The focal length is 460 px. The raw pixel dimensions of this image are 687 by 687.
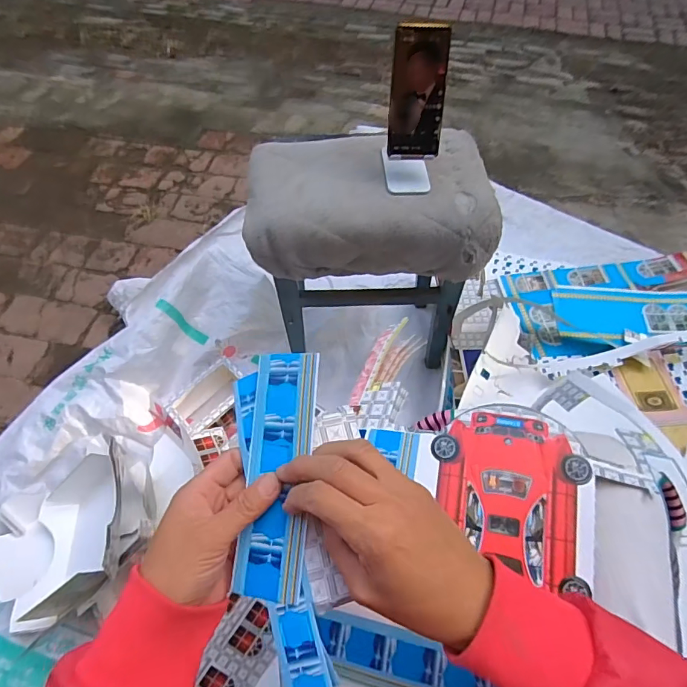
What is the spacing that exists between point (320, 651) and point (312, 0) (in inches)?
109.79

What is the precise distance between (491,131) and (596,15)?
133.7 cm

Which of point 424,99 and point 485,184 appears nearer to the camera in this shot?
point 424,99

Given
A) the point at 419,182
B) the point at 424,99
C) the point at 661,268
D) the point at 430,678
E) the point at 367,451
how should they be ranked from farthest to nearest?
the point at 661,268
the point at 419,182
the point at 424,99
the point at 430,678
the point at 367,451

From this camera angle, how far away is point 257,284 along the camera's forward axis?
3.279 feet

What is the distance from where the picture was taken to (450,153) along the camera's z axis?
0.698m

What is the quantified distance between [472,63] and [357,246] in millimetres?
1722

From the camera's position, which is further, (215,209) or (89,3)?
(89,3)

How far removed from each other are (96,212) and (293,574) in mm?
1246

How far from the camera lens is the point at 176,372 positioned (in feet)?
3.132

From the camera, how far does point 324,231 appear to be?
0.653 meters

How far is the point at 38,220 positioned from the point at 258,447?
123.3 cm

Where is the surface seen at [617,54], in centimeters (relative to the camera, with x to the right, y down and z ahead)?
(124.3, -131.1, 206.4)

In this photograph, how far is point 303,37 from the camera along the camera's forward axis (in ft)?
6.511

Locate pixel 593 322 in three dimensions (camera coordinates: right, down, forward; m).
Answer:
(0.566, -0.047, 1.030)

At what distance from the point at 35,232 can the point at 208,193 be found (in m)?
0.460

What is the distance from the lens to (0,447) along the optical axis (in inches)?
33.91

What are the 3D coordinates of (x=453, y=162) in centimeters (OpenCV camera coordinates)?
(16.6, -27.3, 68.7)

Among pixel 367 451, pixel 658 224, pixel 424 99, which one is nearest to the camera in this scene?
pixel 367 451

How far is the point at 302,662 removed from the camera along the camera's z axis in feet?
0.936

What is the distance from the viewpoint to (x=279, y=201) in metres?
0.659

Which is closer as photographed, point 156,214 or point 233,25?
point 156,214

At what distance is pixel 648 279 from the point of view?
1.082 metres
